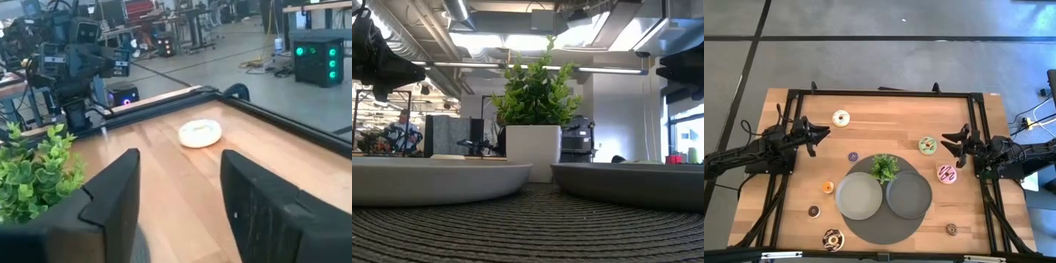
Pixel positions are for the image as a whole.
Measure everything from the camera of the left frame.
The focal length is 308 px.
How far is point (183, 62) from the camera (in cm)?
508.1
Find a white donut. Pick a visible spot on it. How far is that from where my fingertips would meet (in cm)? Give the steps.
Where the fingertips would meet: pixel (185, 170), depth ≈ 10.9 cm
White donut: pixel (201, 132), depth ≈ 57.1 cm
Forward = object depth - fingertip depth = 57.1 - 10.9 = 46.2 cm
Right of the fingertips ≈ 7.5 cm
Down from the fingertips ≈ 0.8 cm
Straight-line distance = √(forward² + right² + down²) = √(46.2² + 7.5² + 0.8²) = 46.8 cm
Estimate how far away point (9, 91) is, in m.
1.918
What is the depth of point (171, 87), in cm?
405.3
